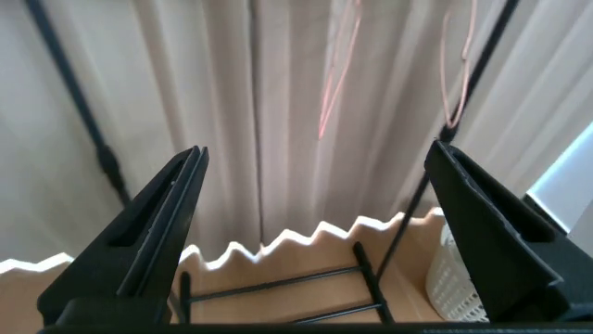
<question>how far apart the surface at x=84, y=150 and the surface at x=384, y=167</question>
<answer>Around 1061 mm.</answer>
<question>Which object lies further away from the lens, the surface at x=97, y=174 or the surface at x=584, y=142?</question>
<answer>The surface at x=584, y=142, it's more distant.</answer>
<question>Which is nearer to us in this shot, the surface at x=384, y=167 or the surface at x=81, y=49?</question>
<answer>The nearer one is the surface at x=81, y=49.</answer>
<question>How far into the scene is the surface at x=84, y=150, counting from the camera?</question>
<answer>881 mm, roughly.</answer>
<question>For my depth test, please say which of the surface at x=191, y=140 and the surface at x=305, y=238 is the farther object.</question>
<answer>The surface at x=305, y=238 is further.</answer>
